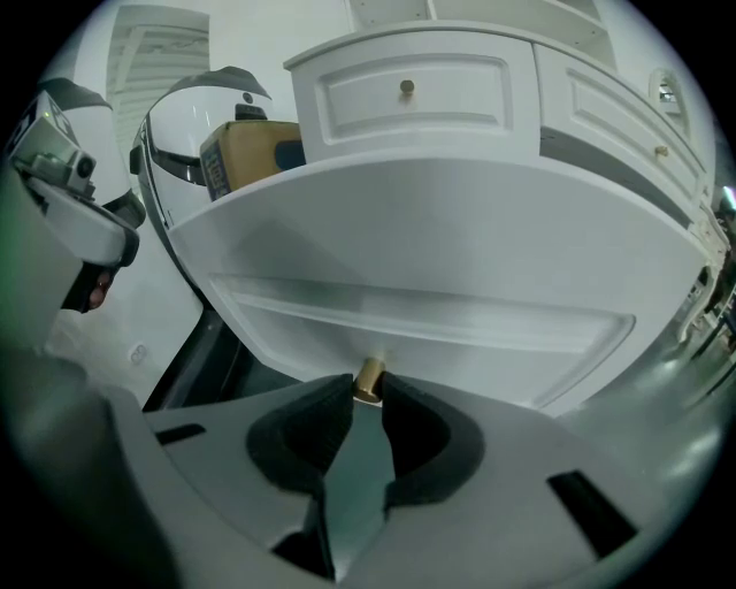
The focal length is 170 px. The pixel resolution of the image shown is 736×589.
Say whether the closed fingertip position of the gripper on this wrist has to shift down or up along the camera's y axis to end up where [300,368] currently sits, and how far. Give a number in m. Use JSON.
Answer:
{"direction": "down", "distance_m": 0.022}

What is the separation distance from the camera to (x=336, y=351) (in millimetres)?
126

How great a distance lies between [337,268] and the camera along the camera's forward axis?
0.304ft

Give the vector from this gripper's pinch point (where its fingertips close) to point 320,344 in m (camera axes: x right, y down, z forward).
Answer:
(-0.031, -0.013, 0.022)

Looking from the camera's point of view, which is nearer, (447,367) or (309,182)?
(309,182)

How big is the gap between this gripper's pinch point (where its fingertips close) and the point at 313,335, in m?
0.045

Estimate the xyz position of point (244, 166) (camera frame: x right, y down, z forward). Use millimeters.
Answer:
(-242, -245, 251)

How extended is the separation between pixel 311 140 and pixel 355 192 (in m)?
0.298

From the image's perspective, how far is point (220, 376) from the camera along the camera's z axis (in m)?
0.415

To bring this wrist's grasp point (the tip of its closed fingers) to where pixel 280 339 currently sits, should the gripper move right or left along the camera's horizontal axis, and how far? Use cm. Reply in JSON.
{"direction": "left", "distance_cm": 7.3}

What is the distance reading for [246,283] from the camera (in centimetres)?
12.4

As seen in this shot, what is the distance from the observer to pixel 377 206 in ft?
0.217

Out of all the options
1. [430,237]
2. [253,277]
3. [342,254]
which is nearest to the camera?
[430,237]

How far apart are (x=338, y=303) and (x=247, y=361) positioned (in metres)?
0.655

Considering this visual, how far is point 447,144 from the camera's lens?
19.4cm

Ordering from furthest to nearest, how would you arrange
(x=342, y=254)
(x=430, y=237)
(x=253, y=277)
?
1. (x=253, y=277)
2. (x=342, y=254)
3. (x=430, y=237)

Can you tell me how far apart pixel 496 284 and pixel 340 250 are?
0.075m

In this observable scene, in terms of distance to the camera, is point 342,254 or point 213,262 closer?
point 342,254

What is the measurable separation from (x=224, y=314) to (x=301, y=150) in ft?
1.267

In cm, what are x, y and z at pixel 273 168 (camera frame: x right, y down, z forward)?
(-20.7, -26.7, 30.1)

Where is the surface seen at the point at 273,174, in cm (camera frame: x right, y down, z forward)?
(-20.8, -25.6, 30.6)

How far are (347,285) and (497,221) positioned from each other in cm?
7.8

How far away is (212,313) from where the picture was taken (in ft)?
1.641

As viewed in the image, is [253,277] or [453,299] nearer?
[453,299]

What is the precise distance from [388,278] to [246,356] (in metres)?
0.698

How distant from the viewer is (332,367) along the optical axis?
138 millimetres

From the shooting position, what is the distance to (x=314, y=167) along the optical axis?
0.212ft
